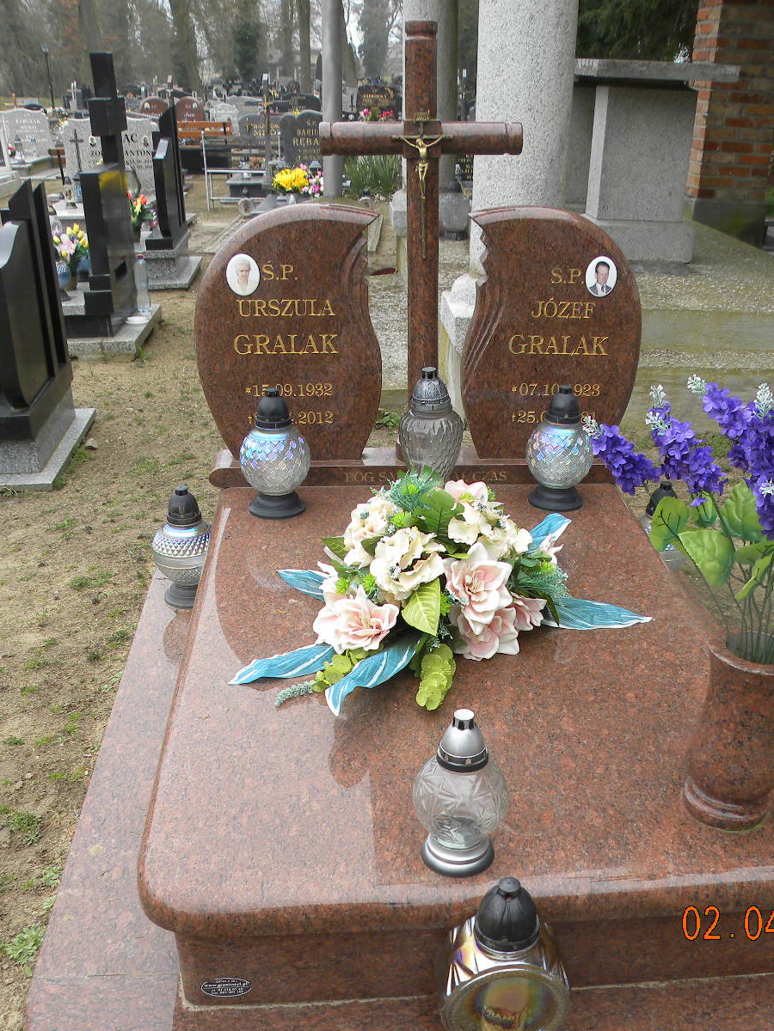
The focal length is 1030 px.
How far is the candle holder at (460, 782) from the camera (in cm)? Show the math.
Edge pixels: (460, 709), (460, 876)
True size ≈ 24.9 cm
Apparent size = 876 - 709 = 167 px
Distance = focal length · true size / apparent size = 1030 · 24.9 / 167 = 153.6 cm
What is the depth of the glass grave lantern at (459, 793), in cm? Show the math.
Edge pixels: (454, 713), (478, 872)
True size ≈ 24.0 cm
Apparent size = √((478 - 454)² + (872 - 713)²) = 161 px
Distance = focal length · true size / apparent size = 1030 · 24.0 / 161 = 153.5 cm
